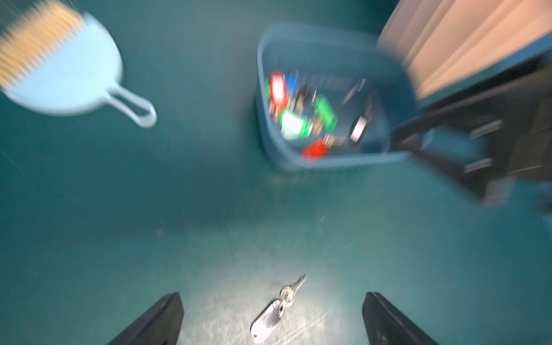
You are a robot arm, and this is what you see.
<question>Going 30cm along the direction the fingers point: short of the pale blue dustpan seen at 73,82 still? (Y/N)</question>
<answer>N</answer>
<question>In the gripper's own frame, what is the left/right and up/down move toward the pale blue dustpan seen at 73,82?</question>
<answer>left by 221mm; up by 86mm</answer>
